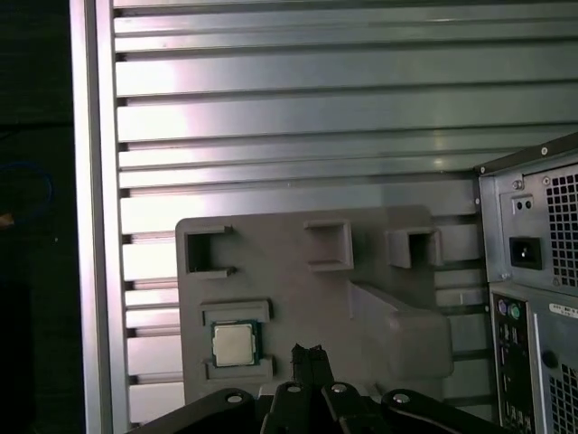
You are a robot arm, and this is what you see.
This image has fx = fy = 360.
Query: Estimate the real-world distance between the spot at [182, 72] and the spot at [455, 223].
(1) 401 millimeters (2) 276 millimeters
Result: 2
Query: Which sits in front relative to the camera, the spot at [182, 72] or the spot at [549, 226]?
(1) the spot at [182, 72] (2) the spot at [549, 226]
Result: 2
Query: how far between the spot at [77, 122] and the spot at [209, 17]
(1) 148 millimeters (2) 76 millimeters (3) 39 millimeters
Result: 1
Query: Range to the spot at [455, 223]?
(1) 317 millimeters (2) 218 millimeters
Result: 1
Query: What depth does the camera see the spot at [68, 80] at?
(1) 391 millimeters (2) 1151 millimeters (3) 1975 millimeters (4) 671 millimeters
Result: 2
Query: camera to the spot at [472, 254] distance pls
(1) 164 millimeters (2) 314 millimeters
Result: 2
